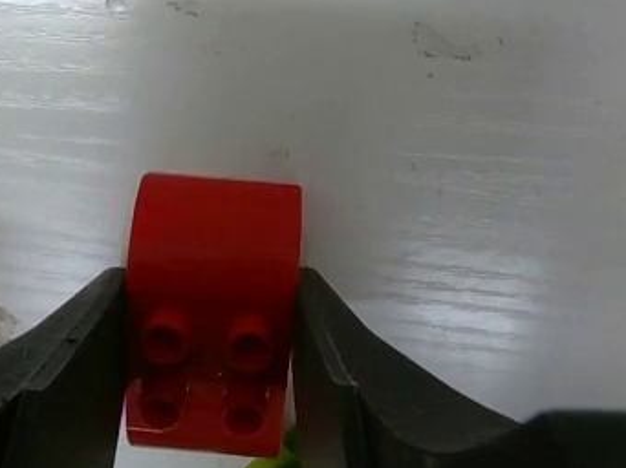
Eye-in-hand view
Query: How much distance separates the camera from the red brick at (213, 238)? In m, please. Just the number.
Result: 0.127
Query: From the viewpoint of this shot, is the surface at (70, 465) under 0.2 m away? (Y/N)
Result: Y.
